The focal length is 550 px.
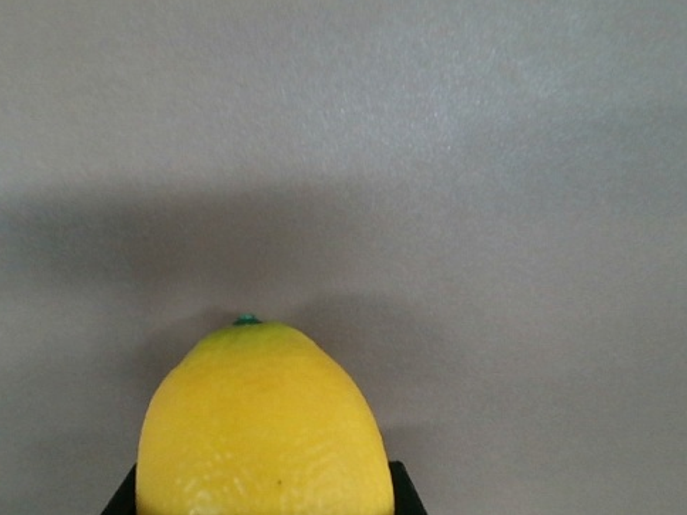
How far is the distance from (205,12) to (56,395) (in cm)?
12.9

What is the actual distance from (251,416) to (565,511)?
13.4 centimetres

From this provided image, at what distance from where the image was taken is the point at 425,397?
0.600 ft

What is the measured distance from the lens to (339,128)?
0.167m

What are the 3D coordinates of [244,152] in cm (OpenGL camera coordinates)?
(-3.0, 3.1, -16.5)

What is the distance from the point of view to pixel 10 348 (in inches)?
6.61

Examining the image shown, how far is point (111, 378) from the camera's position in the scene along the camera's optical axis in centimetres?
17.2

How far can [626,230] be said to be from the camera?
0.180 m

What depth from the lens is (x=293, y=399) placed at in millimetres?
128

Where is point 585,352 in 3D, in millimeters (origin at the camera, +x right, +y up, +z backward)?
(80, -32, -185)

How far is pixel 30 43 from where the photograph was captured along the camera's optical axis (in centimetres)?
15.5

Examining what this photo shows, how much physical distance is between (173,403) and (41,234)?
0.076m

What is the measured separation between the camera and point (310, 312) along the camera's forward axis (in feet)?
0.574

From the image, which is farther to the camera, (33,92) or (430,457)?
(430,457)

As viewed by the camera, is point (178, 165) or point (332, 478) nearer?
point (332, 478)

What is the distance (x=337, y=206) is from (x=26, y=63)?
0.100 metres

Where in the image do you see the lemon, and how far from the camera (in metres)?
(264, 474), 0.115 metres

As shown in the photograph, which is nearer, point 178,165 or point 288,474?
point 288,474
